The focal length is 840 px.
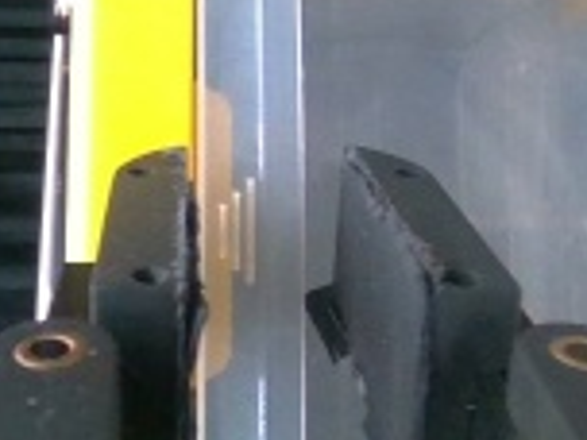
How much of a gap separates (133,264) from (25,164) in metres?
1.892

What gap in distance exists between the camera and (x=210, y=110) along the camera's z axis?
0.114m

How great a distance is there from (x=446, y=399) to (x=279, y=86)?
0.050 m

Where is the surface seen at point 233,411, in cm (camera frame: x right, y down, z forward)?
(-0.8, 2.4, 10.5)

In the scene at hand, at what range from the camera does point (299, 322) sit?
9.5cm

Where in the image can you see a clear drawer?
(511, 90)

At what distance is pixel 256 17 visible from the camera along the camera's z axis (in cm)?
11.4

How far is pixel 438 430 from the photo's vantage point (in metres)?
0.084

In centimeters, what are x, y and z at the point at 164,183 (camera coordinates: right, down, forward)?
(-1.4, -0.4, 8.8)

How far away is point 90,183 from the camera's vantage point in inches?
3.86

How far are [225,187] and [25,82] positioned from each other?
1.885 meters

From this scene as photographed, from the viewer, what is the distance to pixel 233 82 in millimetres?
114

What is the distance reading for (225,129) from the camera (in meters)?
0.114

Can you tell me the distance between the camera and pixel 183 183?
0.299 ft
